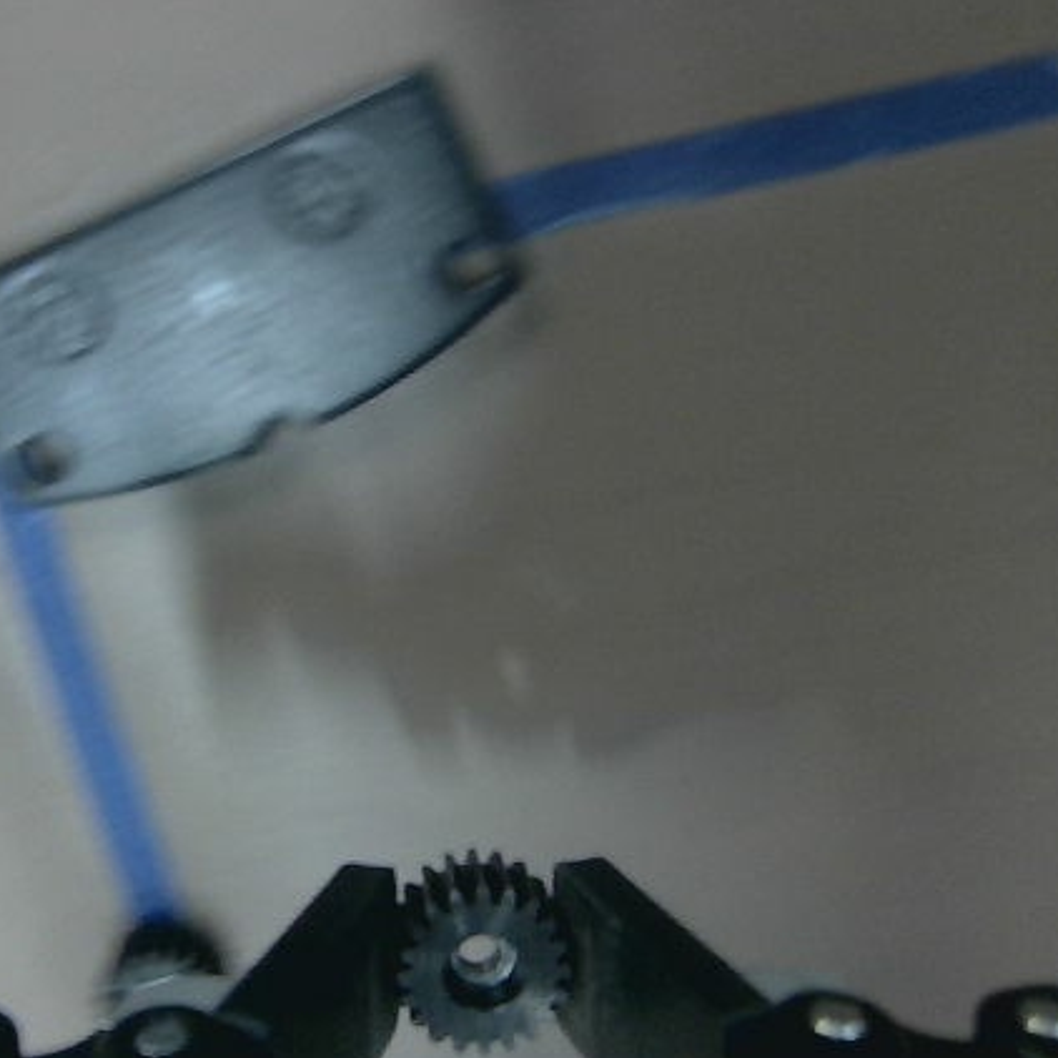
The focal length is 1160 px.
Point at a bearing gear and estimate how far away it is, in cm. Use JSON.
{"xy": [470, 991], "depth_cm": 12.3}
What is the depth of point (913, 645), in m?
0.193
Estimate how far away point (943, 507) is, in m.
0.187
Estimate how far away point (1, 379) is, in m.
0.179
